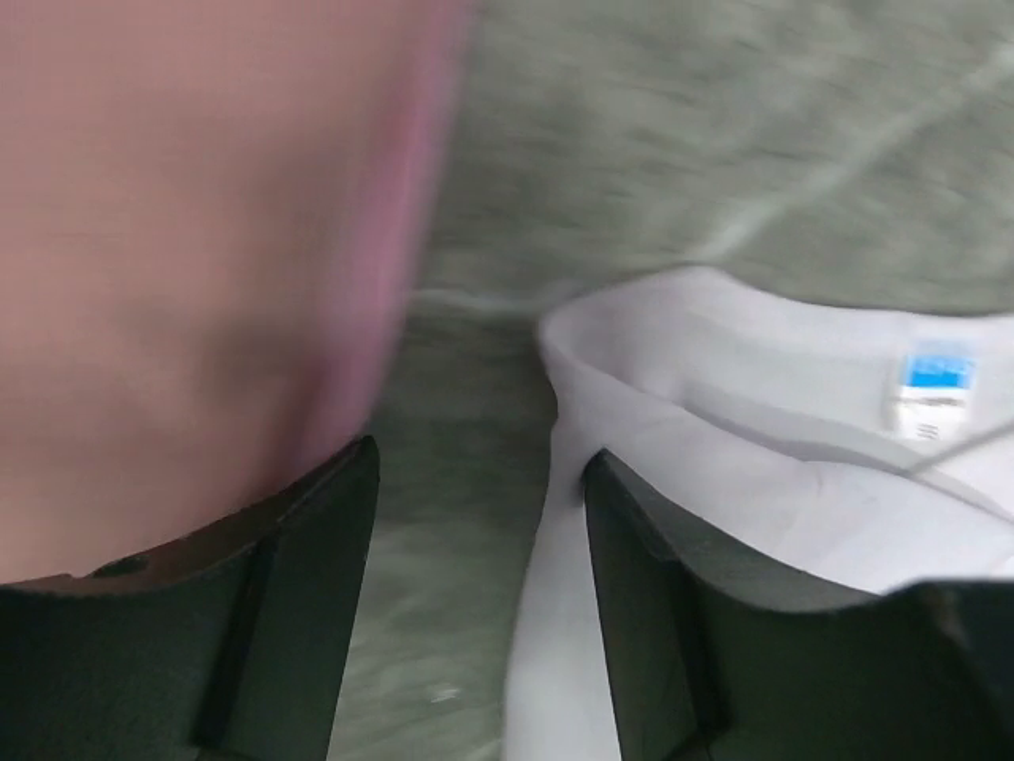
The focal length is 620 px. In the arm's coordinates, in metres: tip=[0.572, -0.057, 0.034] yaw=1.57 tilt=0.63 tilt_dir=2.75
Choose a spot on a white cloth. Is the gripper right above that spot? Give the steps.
White cloth: at (740, 395)
Going straight down, the gripper lands at: (468, 437)
Gap right in the picture ≈ 0.078 m
Gap up in the picture ≈ 0.006 m
Picture right, in the arm's axes = (cos(yaw), sin(yaw)) = (cos(1.57), sin(1.57)) = (0.001, 1.000)
Picture up, in the arm's axes = (-sin(yaw), cos(yaw)) = (-1.000, 0.001)
Move = gap right · picture right + gap up · picture up = 0.078 · (0.001, 1.000) + 0.006 · (-1.000, 0.001) = (-0.006, 0.078) m
New position = tip + move = (0.572, -0.057) + (-0.006, 0.078) = (0.566, 0.021) m
Length of the move = √((-0.006)² + 0.078²) = 0.078 m
Lined up (within 0.02 m)? 0.078 ≥ 0.02, so no
